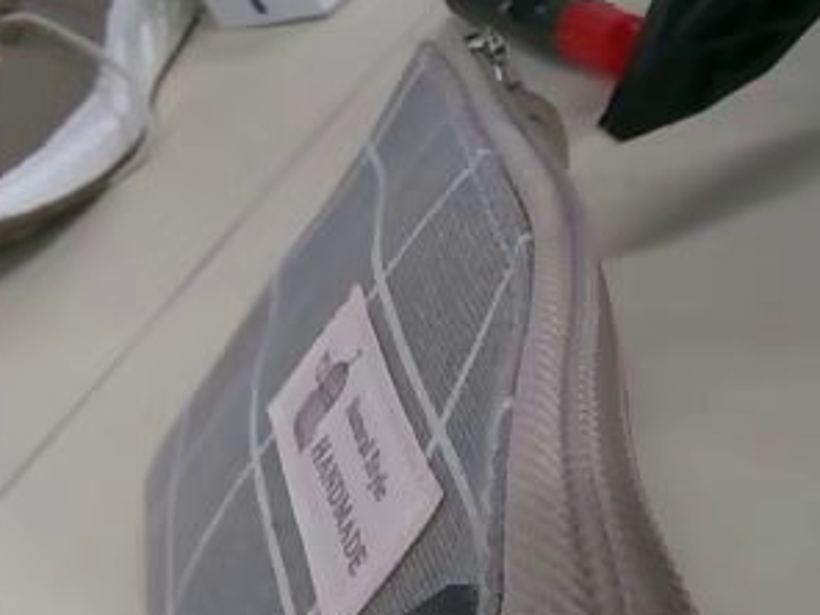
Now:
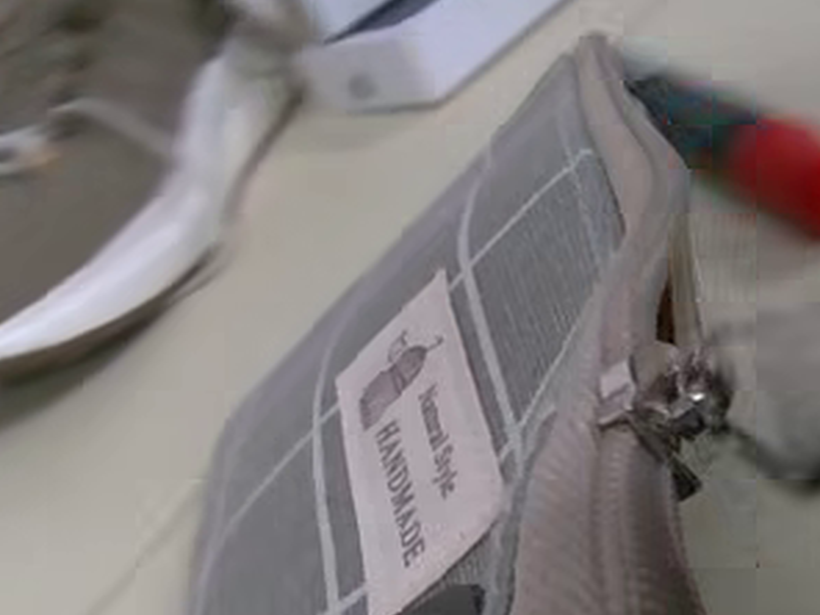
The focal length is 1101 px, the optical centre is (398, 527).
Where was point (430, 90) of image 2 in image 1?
[319, 3]
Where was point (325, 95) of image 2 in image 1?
[223, 13]
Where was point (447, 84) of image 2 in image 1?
out of view
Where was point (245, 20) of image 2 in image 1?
out of view
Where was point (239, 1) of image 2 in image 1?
out of view
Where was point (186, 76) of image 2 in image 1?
out of view
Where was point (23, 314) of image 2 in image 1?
out of view
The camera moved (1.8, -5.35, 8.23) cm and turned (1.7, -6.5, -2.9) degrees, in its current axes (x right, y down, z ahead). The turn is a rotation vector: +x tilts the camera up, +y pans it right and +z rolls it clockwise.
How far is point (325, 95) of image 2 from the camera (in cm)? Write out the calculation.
Same point in image 1: (223, 13)
Lens distortion: small
With the camera's turn undone = (223, 13) rotated by (-1.7, 6.5, 2.9) degrees = (375, 52)
Parallax in x = 375 - 325 = 50 px
Pixels from centre = 375 - 398 = -23 px
Depth = (focal length * move right - pixels from centre * move ahead) / parallax = (1101 * 1.8 - (-23) * 8.23) / 50 = (1981.8 - (-189.29)) / 50 = 2171.09 / 50 = 43.4 cm
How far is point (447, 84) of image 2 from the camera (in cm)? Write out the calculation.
Same point in image 1: out of view, so can't triangulate
Estimated depth ~ 37.9 cm
